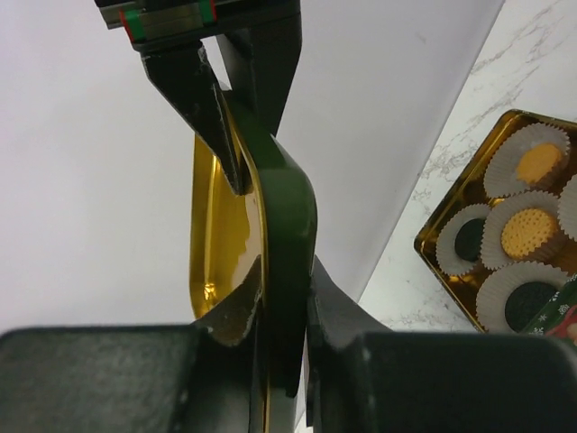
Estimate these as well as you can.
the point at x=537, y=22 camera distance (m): 0.435
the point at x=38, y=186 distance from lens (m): 0.465
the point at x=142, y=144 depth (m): 0.484
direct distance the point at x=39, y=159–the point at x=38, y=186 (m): 0.036
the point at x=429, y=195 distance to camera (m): 0.501
